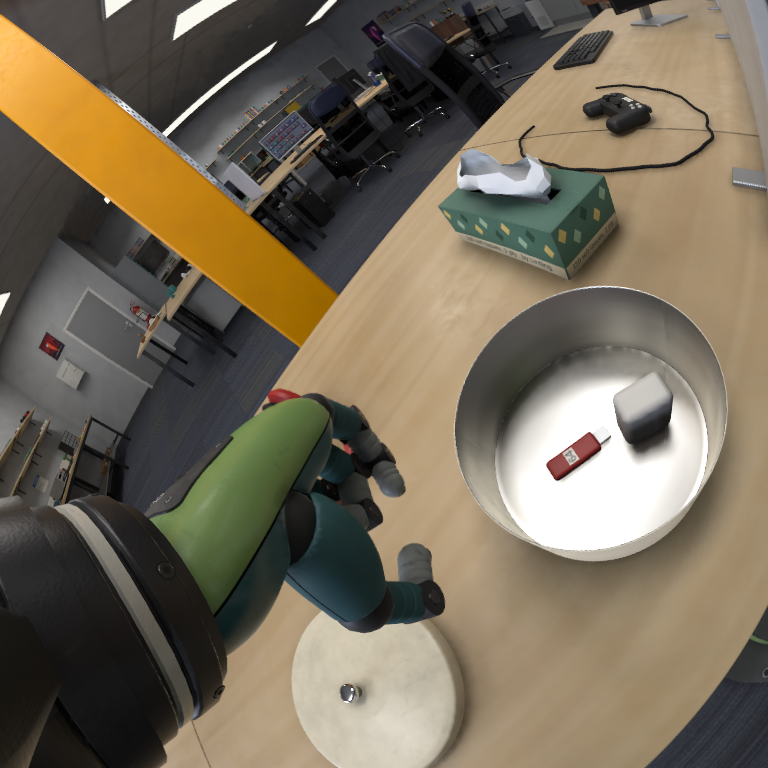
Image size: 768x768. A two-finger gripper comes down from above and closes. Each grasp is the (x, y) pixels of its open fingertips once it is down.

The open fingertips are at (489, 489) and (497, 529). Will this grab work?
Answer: No

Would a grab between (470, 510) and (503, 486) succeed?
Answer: Yes

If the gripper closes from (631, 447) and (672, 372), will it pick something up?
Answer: No

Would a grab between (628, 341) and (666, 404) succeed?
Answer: No

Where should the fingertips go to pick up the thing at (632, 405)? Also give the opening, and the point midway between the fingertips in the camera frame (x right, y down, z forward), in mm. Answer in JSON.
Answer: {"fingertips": [[608, 429], [680, 406]], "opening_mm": 63, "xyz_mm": [200, 26, 224]}

